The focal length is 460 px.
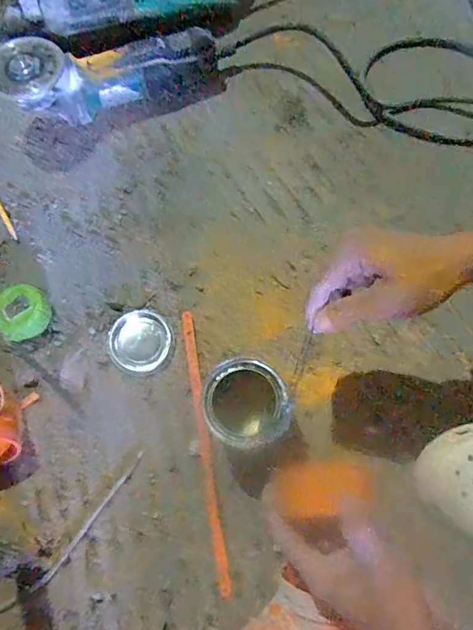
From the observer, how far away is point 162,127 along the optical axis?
64.1 centimetres

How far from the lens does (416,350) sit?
543mm

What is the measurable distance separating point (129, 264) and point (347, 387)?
30.9 cm

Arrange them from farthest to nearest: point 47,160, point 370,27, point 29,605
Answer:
point 370,27, point 47,160, point 29,605

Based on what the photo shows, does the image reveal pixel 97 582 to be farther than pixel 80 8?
No

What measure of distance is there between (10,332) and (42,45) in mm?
359

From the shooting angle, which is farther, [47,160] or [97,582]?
[47,160]

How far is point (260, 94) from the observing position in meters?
0.642

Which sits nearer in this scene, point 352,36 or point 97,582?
point 97,582

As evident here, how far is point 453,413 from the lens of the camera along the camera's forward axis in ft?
1.721

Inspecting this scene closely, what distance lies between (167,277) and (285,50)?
13.67 inches

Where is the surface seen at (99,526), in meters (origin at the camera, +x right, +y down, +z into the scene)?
(-0.151, 0.233, 0.509)

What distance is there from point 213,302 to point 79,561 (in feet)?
1.061

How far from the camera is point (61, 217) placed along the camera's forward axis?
60.4 centimetres

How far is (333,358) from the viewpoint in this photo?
55.0 centimetres

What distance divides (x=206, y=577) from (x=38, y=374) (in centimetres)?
30.0

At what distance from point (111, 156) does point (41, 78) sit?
0.124 m

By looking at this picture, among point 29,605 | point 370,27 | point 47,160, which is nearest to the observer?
point 29,605

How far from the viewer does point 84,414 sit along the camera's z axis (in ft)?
1.781

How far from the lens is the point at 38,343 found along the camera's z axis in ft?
1.842

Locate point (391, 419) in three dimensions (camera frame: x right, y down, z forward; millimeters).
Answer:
(176, 119, 531)

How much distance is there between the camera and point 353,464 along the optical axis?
0.516m

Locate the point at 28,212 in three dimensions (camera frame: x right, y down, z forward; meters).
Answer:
(-0.272, -0.135, 0.600)
